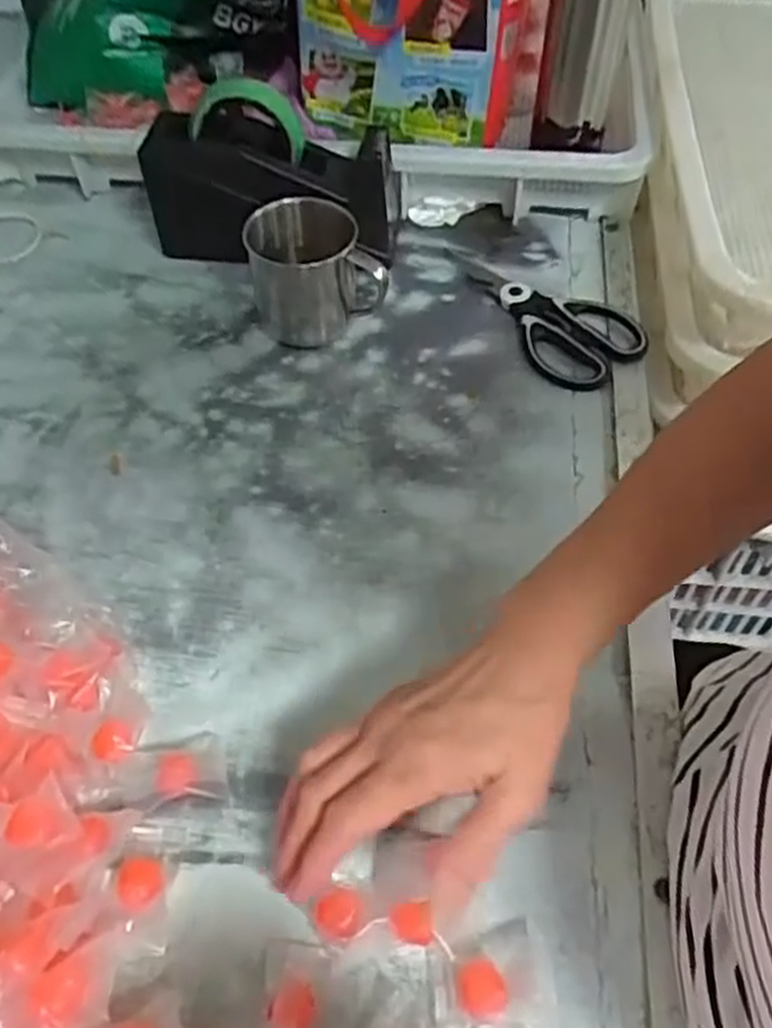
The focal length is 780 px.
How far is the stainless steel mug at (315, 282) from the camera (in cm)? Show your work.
Edges: (313, 197), (313, 349)
Real size ≈ 11.6 cm
Size in pixels = 349 - 197 = 152 px
Distance from the camera = focal length × real size / size in pixels = 780 × 11.6 / 152 = 59.5 cm
